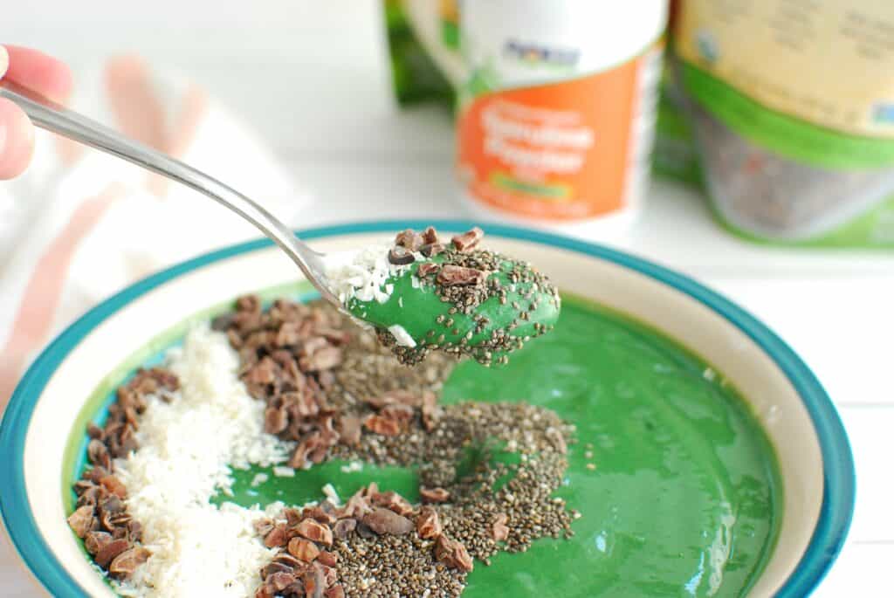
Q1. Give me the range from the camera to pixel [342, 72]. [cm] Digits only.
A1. 55.4

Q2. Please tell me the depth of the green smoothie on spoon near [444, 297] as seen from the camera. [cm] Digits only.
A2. 33.2

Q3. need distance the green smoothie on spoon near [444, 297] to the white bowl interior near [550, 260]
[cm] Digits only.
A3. 6.5

